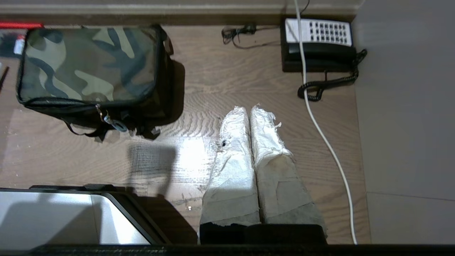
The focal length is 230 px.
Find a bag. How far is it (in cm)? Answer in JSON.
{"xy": [95, 75], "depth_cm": 51.9}
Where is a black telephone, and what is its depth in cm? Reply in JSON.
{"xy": [332, 56], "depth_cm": 64.7}
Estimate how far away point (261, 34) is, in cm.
72.8
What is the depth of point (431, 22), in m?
0.421
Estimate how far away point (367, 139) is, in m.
0.617
